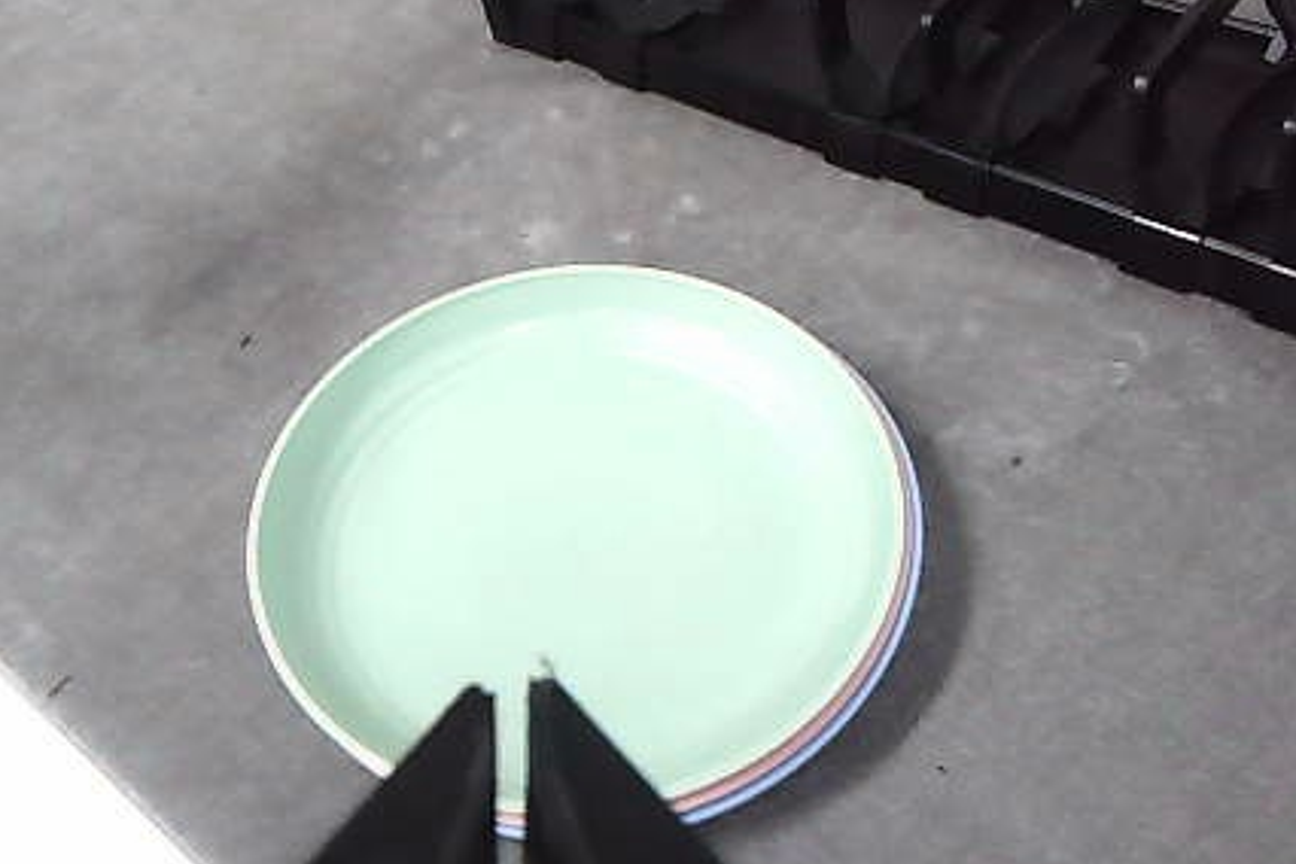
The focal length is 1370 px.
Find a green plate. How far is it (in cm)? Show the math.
Pixel: (597, 479)
Opposite edges: (247, 560), (915, 528)
Apparent size = √((915 − 247)² + (560 − 528)²) = 669 px
True size ≈ 20.7 cm
Depth = focal length × true size ÷ apparent size = 1370 × 20.7 ÷ 669 = 42.4 cm
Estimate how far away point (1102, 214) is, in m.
0.459
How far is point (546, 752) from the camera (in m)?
0.106
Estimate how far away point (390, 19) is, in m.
0.673
